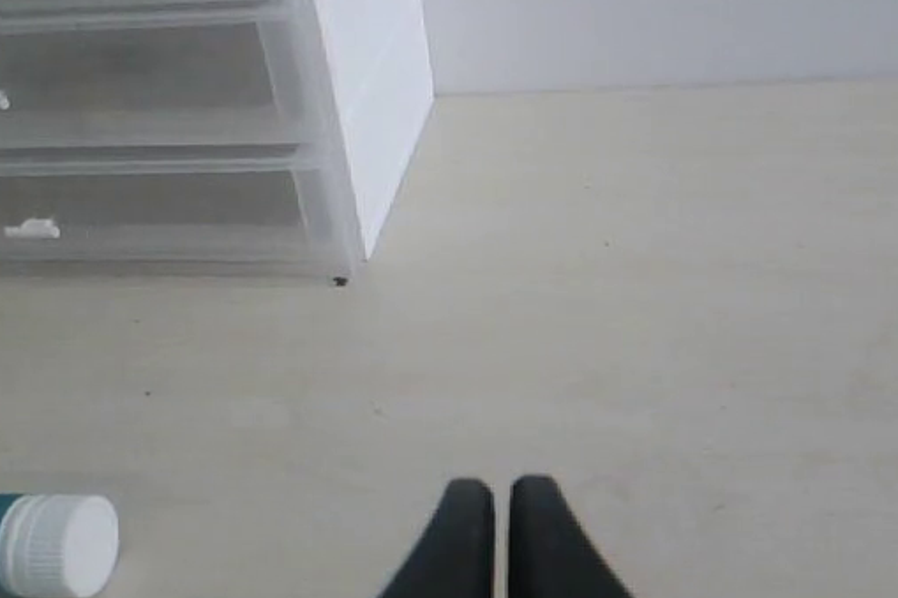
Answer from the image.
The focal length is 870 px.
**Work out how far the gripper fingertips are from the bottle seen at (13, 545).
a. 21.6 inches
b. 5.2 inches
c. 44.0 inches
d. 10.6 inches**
d

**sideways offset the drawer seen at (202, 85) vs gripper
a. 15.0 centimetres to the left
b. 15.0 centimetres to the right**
a

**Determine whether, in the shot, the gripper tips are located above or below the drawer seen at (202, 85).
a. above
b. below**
b

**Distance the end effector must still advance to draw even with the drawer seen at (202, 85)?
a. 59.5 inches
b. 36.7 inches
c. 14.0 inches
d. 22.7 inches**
c

